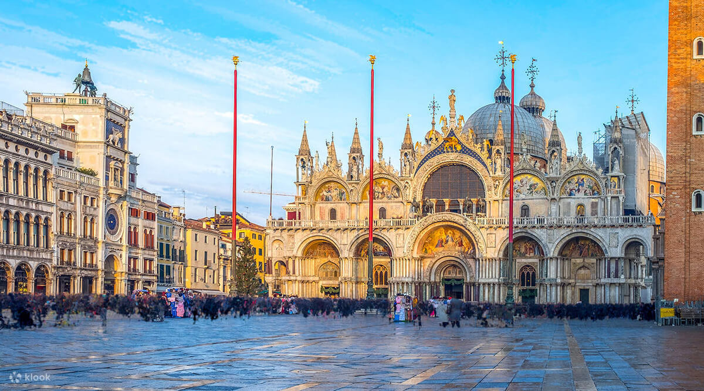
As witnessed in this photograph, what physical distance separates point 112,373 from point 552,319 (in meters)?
40.1

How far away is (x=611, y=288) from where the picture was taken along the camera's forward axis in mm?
70250

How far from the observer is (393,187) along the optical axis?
258ft

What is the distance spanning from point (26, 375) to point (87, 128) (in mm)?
58398

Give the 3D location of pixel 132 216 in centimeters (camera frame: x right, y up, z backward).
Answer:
(-1779, -171, -7444)

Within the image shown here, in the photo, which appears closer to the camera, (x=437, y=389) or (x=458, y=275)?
(x=437, y=389)

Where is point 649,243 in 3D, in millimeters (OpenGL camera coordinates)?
(22204, -3595, -68500)

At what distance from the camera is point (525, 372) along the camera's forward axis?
15750 mm

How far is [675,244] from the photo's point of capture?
47719mm

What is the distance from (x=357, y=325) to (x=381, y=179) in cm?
4196

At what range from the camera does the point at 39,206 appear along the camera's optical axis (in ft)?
197

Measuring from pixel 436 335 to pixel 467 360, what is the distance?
11.0 meters

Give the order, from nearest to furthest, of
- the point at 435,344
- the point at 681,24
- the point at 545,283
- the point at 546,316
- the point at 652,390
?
the point at 652,390
the point at 435,344
the point at 681,24
the point at 546,316
the point at 545,283

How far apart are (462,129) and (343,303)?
106 ft

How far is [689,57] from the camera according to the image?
4750cm

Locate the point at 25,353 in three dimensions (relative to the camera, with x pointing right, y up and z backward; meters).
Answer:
(-6.48, -3.14, -18.19)

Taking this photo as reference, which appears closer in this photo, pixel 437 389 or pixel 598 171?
pixel 437 389

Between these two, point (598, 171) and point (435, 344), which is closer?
point (435, 344)

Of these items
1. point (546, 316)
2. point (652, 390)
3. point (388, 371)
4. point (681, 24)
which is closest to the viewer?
point (652, 390)

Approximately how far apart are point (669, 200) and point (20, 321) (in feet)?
111

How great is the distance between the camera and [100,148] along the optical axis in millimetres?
69812

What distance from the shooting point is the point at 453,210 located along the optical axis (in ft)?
254

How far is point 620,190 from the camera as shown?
235 feet
